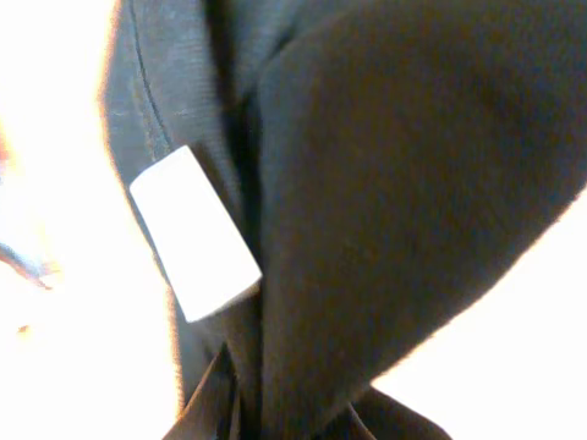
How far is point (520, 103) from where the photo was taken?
243mm

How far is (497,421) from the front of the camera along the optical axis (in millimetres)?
243

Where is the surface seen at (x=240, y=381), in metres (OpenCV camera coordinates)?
(-0.010, 0.029, 0.071)

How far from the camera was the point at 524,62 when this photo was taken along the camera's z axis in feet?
0.791

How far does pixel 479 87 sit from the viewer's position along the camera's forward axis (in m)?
0.243

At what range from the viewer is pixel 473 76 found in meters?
0.244

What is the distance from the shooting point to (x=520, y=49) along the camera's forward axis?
24.1 cm

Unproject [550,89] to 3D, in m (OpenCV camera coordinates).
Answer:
(0.154, -0.078, 0.240)

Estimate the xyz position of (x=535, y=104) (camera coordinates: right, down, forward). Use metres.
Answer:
(0.145, -0.070, 0.242)

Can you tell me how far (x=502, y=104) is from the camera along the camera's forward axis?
24.3cm

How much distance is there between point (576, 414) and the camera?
227 millimetres

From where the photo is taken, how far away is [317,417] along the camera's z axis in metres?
0.060
